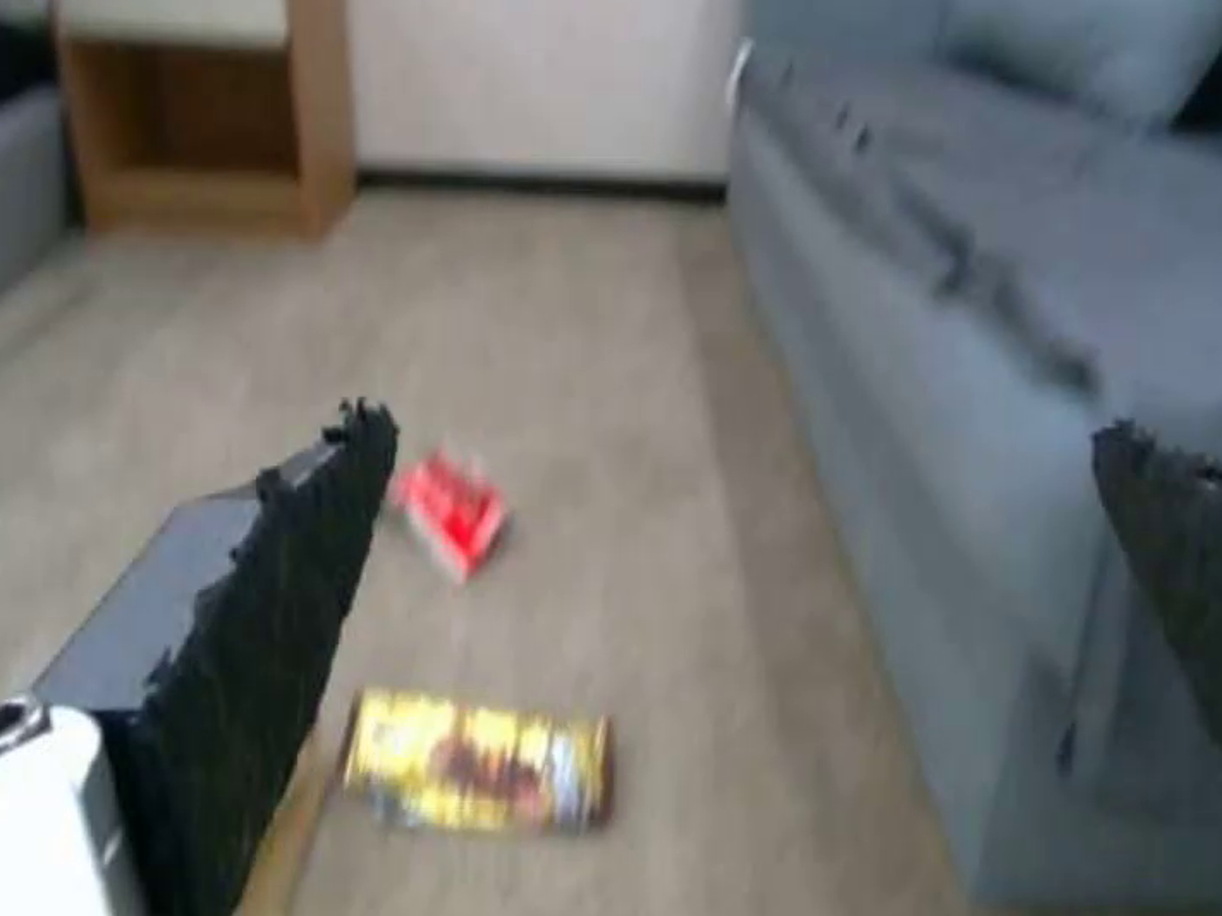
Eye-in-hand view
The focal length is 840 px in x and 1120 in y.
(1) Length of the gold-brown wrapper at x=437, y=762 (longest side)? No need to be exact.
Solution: 8 in
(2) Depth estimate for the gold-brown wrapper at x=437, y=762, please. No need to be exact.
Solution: 26 in
